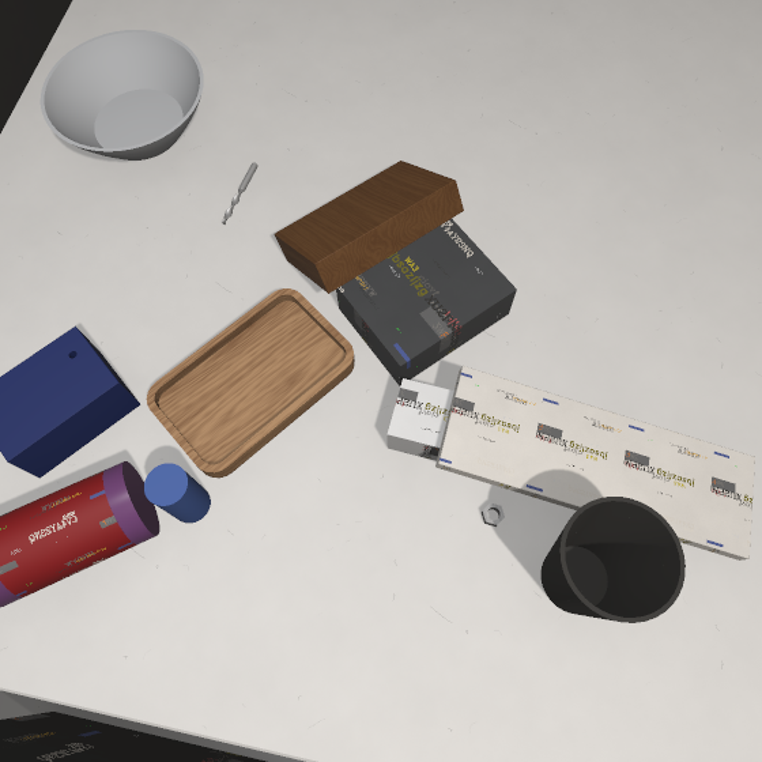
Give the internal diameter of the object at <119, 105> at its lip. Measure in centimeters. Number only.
15.3
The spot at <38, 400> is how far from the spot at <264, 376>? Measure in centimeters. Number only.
18.0
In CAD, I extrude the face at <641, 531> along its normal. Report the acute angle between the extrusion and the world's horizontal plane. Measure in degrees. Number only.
6
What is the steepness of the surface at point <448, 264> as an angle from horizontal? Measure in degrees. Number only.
0
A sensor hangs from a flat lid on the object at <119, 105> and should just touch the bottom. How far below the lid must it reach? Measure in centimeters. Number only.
4.6
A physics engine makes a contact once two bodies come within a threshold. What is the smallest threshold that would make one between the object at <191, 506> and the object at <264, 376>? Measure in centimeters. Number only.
1.0
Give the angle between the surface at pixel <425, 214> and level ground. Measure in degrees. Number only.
59
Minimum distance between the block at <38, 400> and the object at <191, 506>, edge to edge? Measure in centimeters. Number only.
8.6
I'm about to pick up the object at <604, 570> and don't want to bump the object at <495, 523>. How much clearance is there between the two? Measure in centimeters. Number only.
4.2
